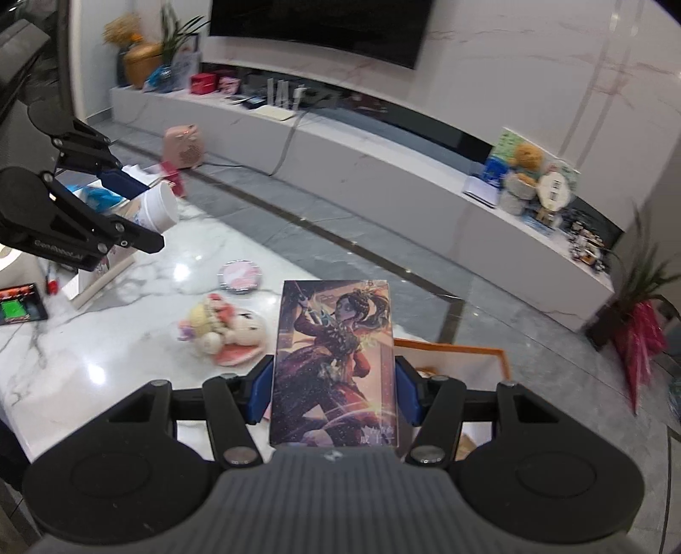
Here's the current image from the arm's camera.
> Which sits in front relative to the camera, the illustrated box or the low TV bench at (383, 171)? Format: JSON
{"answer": "illustrated box"}
> teleop here, will the round pink tin fit between the pads at 15 cm open? Format: JSON
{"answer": true}
> Tell me the distance from the viewpoint to the potted plant. (Unit: centimetres) Format: JSON
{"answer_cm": 110.0}
> Work out which of the round pink tin and the plush doll is closer to the camera. Format: JSON
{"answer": "plush doll"}
